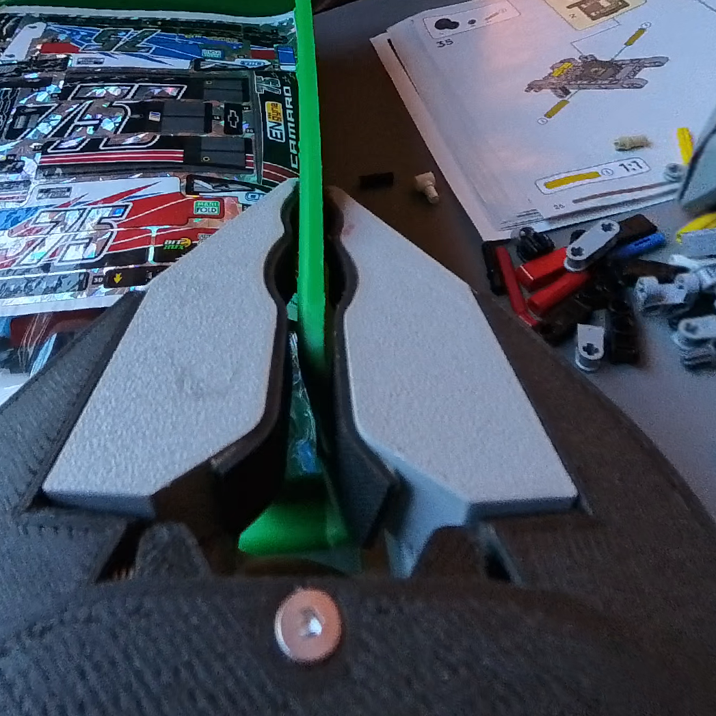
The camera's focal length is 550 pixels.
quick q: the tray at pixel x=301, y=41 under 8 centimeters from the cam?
no
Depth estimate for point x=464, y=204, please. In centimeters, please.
23.9 centimeters
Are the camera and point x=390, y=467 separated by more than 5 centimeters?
yes
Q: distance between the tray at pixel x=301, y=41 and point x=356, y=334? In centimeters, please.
11.0 centimeters
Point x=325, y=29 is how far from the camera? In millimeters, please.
335 millimeters
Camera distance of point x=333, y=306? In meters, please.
0.110 meters
